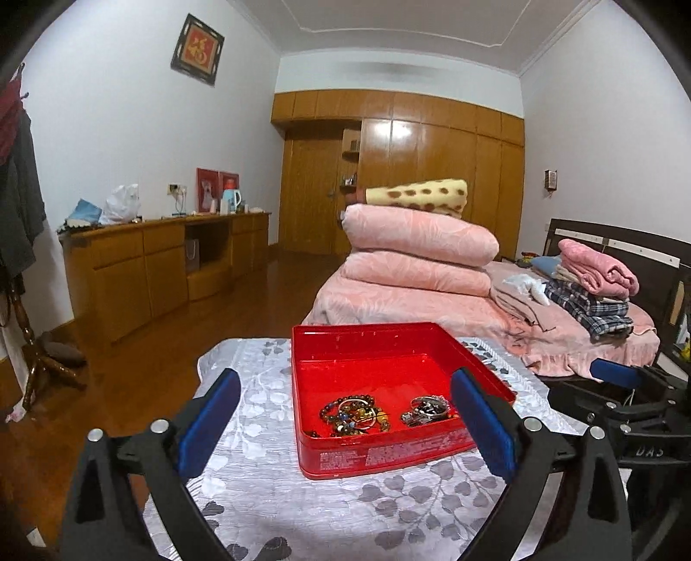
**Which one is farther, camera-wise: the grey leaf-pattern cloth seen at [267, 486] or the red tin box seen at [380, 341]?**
the red tin box

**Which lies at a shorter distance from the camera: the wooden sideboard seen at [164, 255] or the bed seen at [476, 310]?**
the bed

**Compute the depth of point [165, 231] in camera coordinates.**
1359 mm

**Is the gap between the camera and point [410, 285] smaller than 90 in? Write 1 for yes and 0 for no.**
1

